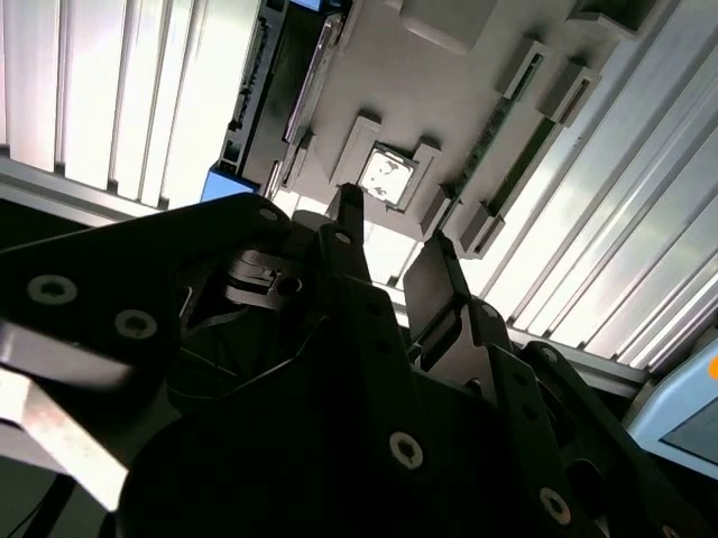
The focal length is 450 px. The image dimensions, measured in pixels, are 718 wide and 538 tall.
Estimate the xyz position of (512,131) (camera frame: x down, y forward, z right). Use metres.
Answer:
(-0.096, 0.314, 0.110)

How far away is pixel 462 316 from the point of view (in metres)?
0.12

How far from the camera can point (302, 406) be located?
0.07 meters

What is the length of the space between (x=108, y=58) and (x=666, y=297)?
48.8 centimetres

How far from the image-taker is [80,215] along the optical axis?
35.7 centimetres

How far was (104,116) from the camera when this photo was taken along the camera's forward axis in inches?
12.51

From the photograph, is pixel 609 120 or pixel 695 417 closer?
pixel 609 120

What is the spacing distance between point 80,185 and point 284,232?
312 millimetres

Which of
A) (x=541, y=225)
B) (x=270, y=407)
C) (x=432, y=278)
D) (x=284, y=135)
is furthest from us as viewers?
(x=541, y=225)

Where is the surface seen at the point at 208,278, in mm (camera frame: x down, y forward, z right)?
(3, 103, -35)

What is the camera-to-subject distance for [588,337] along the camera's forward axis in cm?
42.2

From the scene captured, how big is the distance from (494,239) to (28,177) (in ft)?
1.19

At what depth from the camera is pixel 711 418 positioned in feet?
1.40

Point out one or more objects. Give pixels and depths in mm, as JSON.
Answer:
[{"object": "disk", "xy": [313, 81], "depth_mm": 175}, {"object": "square chip", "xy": [387, 179], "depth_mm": 324}]

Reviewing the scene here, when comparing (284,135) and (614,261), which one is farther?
(614,261)

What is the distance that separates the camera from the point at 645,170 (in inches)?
13.26

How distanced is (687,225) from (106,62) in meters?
0.46

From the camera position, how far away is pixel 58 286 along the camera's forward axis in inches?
2.65
